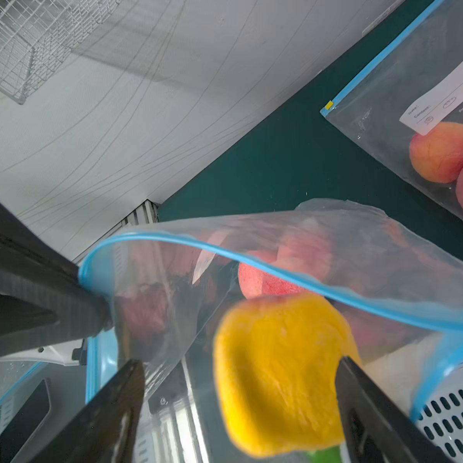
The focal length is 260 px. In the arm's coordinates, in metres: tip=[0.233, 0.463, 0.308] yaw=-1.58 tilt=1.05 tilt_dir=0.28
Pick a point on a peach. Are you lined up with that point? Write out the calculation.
Peach: at (280, 373)
Going straight down, the gripper lands at: (256, 376)
Offset right in the image ~ 0.009 m
Offset up in the image ~ 0.001 m
Image right, in the arm's axes = (cos(yaw), sin(yaw)) = (cos(-1.58), sin(-1.58)) = (-0.009, -1.000)
Image up, in the arm's axes = (-sin(yaw), cos(yaw)) = (1.000, -0.009)
Move = offset right * image right + offset up * image up = 0.009 * (-0.009, -1.000) + 0.001 * (1.000, -0.009) = (0.001, -0.009) m
New position = tip + move = (0.233, 0.463) + (0.001, -0.009) = (0.234, 0.454) m
Distance to move = sqrt(0.001**2 + (-0.009)**2) = 0.009 m
Lined up (within 0.02 m)? 0.009 < 0.02, so yes
